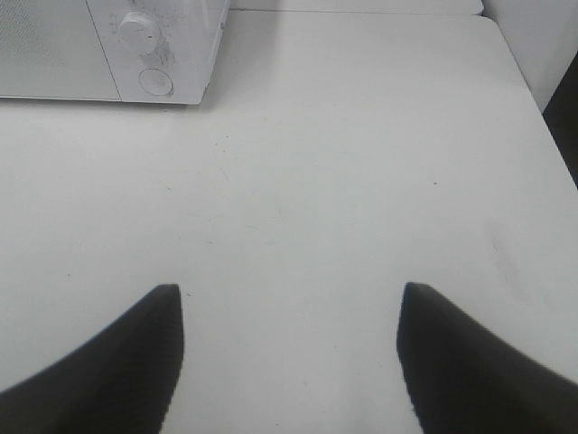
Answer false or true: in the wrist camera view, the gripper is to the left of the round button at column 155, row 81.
false
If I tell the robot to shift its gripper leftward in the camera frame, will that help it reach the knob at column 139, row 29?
yes
